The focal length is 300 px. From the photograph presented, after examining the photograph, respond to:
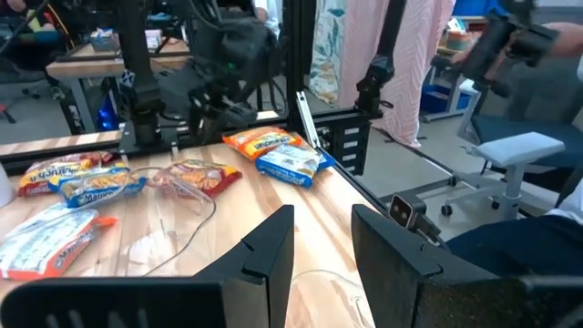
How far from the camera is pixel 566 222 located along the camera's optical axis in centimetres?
77.5

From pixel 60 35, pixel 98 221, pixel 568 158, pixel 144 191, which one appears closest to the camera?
pixel 98 221

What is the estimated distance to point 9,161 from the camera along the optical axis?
2.012 feet

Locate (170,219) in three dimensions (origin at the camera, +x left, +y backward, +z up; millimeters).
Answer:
(205, -486, -87)

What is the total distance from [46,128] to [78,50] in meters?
1.332

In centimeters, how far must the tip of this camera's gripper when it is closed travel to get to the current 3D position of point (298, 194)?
44.3

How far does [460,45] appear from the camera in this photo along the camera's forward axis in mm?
2531

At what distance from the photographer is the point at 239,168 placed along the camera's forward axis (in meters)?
0.636

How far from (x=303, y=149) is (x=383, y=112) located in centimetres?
39.9

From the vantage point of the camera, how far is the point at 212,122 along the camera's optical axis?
476mm

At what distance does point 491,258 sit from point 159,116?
0.890m

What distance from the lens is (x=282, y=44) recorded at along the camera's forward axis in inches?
28.59

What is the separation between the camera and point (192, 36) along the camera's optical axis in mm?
424

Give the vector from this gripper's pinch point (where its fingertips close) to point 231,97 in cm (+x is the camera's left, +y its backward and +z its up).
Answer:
(10.6, -34.2, 12.6)

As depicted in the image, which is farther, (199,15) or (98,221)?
(98,221)

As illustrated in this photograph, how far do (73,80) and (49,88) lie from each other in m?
2.695

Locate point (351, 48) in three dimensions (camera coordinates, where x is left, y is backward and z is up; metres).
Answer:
(-0.658, -3.413, 1.370)

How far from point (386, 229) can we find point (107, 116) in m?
2.531

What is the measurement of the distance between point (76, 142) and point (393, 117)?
112.17 inches

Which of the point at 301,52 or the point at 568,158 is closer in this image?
the point at 301,52

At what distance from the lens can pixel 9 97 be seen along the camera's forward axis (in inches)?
141.93

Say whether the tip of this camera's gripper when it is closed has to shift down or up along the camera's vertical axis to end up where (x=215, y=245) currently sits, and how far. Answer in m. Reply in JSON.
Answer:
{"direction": "down", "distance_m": 0.097}

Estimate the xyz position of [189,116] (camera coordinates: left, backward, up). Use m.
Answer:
(0.171, -0.477, 0.082)

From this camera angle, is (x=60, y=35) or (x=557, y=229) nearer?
(x=557, y=229)

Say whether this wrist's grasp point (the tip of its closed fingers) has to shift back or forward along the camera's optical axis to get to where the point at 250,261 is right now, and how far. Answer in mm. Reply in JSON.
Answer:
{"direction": "back", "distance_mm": 45}

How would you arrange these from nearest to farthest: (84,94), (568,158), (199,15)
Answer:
1. (199,15)
2. (568,158)
3. (84,94)

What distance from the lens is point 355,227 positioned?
0.323 ft
